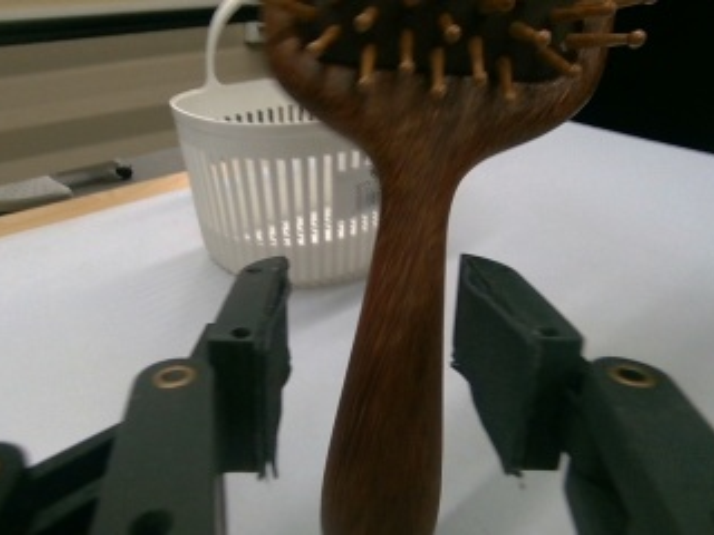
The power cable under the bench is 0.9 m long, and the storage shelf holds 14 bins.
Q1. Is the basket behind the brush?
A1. Yes, it is.

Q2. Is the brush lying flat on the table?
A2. No, it's upright.

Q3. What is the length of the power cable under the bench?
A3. The power cable under the bench is 0.9 m long.

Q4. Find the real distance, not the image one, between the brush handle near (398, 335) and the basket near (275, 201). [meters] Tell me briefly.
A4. Straight-line distance, the brush handle near (398, 335) to the basket near (275, 201): 0.181 metres.

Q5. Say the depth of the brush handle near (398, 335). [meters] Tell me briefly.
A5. The camera is separated from the brush handle near (398, 335) by 0.092 metres.

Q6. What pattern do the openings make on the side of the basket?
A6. Vertical slots.

